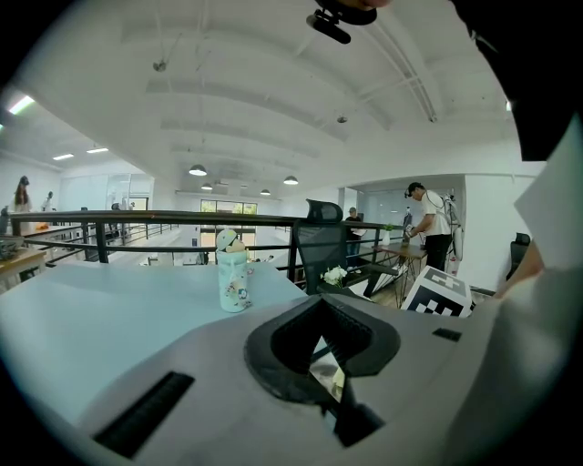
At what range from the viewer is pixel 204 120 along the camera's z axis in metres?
2.870

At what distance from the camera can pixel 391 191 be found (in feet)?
13.048

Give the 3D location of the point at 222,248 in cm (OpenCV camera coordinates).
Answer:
(-16.1, 4.9, 31.3)

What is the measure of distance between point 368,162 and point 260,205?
4898 millimetres

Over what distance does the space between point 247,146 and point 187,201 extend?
352.1 centimetres

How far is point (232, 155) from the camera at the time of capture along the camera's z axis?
459.1 centimetres

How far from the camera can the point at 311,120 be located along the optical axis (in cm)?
321.6

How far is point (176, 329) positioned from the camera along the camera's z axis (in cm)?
21.9

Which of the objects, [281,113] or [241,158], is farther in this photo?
[241,158]

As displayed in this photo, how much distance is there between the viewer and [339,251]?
1.008m

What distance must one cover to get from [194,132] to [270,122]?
2.380 metres

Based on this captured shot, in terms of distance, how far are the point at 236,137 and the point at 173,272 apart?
4704 mm

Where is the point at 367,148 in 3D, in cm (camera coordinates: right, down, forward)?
(244.3, -249.0, 351.8)

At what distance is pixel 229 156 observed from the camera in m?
4.568

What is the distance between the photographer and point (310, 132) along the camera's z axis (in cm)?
371.3

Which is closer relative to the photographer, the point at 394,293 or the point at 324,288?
the point at 324,288

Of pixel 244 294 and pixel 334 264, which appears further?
pixel 334 264

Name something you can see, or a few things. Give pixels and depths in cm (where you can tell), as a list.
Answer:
- bottle (231,278): 30.3 cm
- railing (138,218)
